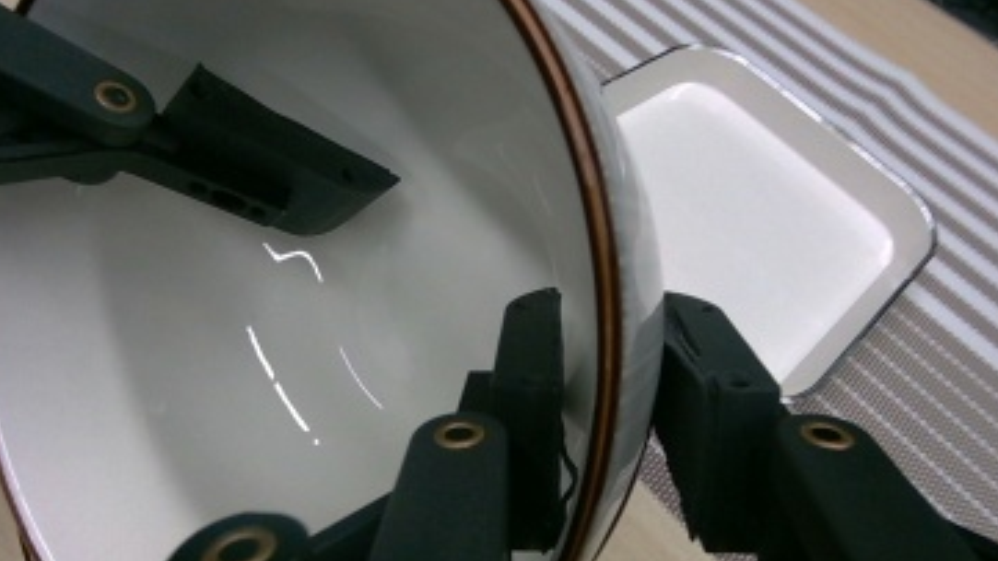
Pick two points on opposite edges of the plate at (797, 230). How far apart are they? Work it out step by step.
Actual size ≈ 15.1 cm
Edge pixels: (618, 78), (875, 317)
Size in pixels = √((875 - 618)² + (317 - 78)²) = 351 px
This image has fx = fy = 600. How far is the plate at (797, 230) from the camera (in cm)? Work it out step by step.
Distance = focal length × actual size / size in pixels = 600 × 15.1 / 351 = 25.8 cm
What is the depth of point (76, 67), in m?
0.076
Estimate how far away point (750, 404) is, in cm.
7.1
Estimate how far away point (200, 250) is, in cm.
13.5
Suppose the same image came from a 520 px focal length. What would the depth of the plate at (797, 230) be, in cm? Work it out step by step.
Distance = focal length × actual size / size in pixels = 520 × 15.1 / 351 = 22.4 cm
